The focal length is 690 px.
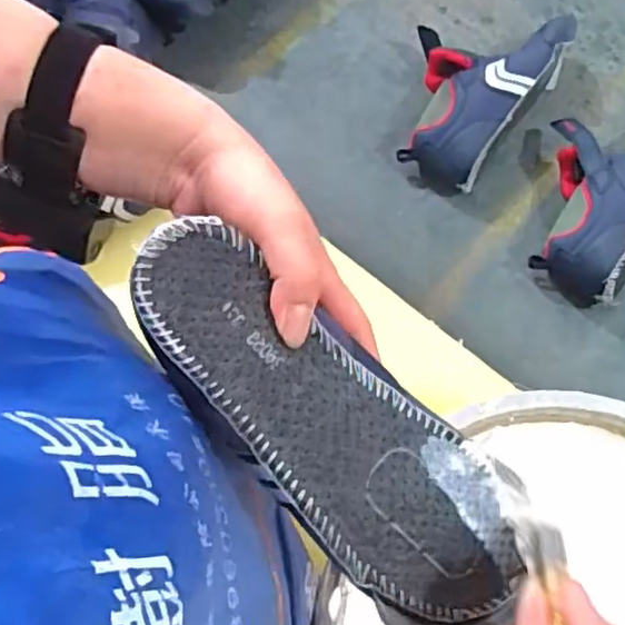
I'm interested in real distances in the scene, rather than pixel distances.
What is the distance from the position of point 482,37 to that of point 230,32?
0.32m

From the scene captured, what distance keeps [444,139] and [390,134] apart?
94 millimetres

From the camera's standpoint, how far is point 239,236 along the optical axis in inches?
12.95

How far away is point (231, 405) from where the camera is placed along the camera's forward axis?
32.0 centimetres

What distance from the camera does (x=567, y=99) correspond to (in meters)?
0.79

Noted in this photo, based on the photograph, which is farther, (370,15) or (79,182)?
(370,15)

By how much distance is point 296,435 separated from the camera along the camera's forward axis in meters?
0.32

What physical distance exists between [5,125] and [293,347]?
0.579 feet

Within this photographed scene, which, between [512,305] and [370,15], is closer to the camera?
[512,305]

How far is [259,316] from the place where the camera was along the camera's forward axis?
328 mm

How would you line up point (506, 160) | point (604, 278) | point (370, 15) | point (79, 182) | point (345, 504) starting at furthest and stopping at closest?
point (370, 15)
point (506, 160)
point (604, 278)
point (79, 182)
point (345, 504)

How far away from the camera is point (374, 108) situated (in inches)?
31.29

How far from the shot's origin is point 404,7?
0.83 metres

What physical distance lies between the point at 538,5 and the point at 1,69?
726mm

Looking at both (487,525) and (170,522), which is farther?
(487,525)

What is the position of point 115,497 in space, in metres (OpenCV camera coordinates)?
(-0.060, 0.057, 0.227)

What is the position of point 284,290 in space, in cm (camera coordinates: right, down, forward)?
(-1.2, -1.1, 31.7)

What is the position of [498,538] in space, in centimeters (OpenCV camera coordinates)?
(9.4, 11.2, 34.2)

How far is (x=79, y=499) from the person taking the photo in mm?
211

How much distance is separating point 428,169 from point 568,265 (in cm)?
17.8

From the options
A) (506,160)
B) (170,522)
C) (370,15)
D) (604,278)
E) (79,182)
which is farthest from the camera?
(370,15)

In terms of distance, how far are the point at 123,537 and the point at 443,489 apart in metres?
0.16

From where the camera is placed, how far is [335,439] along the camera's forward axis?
325 mm
